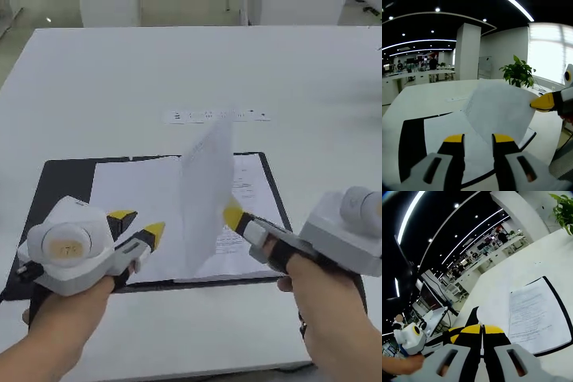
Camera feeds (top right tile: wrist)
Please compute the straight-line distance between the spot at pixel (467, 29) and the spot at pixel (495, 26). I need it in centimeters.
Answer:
111.4
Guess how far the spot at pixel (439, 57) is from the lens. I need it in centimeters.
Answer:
581.1
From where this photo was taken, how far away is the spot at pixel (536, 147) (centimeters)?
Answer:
19.1
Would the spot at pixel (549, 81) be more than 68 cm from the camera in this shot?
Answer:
yes
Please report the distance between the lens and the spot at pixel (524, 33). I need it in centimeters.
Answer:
182.7
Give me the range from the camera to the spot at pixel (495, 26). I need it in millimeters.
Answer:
2381
